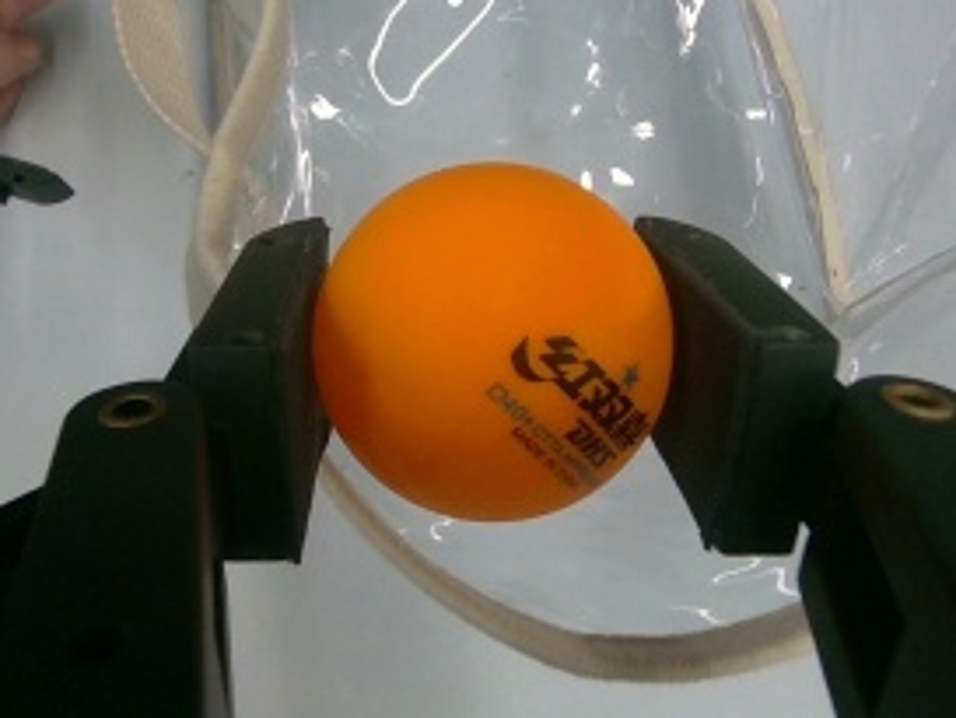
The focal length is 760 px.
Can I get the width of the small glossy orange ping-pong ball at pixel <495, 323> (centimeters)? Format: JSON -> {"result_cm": 4.2}
